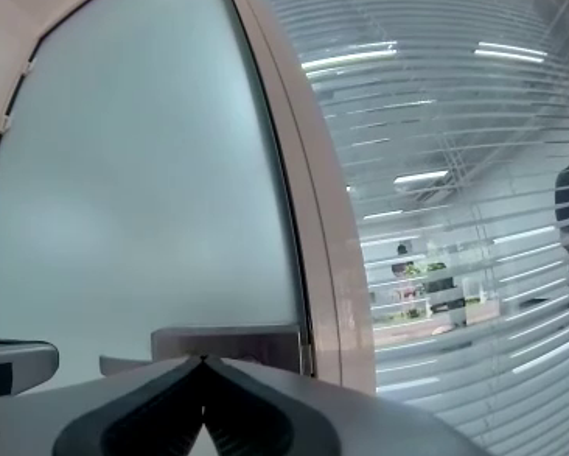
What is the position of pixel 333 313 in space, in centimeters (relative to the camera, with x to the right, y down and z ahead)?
(4.8, 7.9, 22.1)

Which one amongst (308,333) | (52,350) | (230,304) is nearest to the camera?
(52,350)

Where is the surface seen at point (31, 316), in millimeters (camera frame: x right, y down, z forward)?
(-458, 172, 253)

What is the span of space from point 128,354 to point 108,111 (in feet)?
1.456

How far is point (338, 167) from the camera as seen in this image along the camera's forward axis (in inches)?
10.14

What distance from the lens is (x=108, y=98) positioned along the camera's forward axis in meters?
0.353

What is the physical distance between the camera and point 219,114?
0.314 meters

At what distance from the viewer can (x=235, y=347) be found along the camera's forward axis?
0.228 meters

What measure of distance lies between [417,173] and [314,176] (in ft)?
0.385

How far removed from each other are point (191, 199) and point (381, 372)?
0.954 feet

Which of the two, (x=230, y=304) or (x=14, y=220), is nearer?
(x=230, y=304)

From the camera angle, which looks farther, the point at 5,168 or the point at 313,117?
the point at 5,168

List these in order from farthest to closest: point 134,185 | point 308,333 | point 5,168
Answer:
point 5,168 > point 134,185 > point 308,333

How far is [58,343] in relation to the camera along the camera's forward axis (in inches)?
9.51

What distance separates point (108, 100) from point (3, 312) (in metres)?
0.542

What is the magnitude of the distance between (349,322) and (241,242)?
0.467ft

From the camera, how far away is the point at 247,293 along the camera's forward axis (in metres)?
0.256

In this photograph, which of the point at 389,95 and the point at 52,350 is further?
the point at 389,95

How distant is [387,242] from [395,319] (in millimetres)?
76

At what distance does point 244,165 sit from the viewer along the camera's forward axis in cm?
29.3

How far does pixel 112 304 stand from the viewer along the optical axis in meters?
0.255

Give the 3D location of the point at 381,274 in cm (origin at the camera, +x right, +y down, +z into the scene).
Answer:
(9.8, 4.5, 23.8)

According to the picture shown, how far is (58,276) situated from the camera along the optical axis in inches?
10.63
